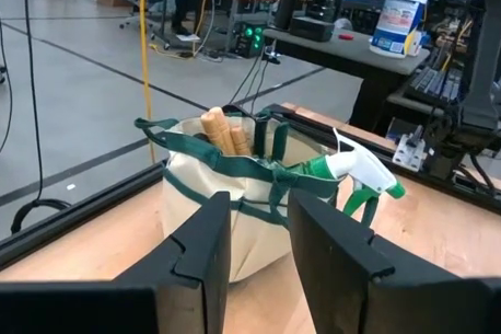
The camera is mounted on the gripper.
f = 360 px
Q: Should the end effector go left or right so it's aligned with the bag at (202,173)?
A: left
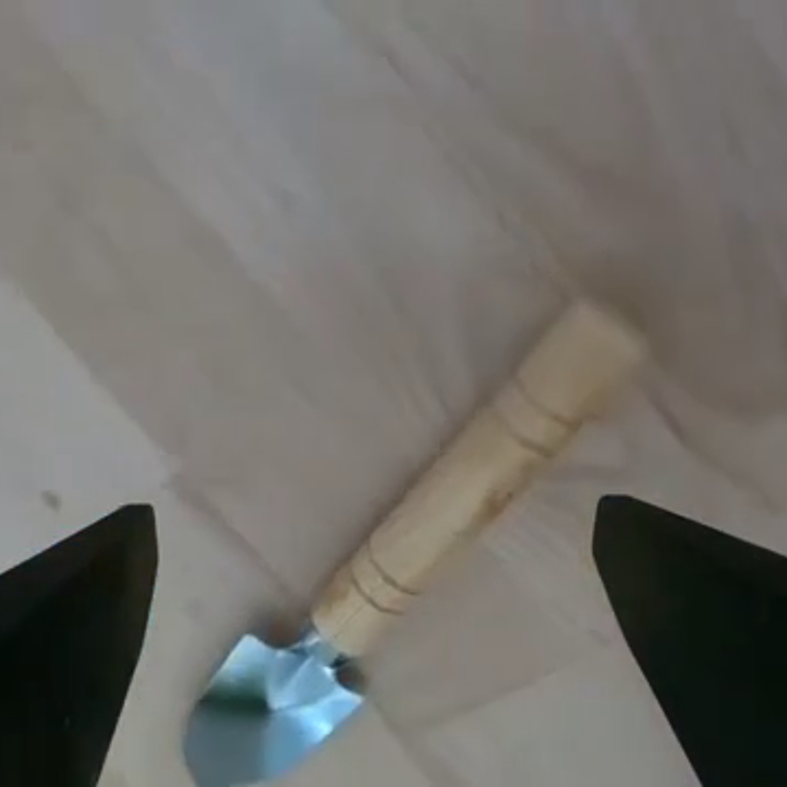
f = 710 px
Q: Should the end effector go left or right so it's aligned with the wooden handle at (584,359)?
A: right
